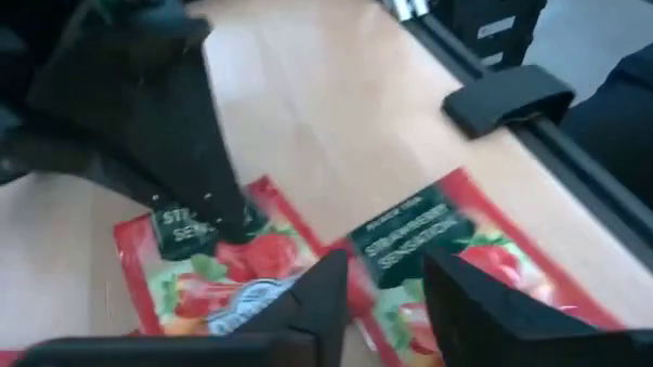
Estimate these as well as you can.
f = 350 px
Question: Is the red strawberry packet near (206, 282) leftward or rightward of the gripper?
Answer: left

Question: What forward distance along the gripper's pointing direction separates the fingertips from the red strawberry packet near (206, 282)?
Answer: about 0.9 cm

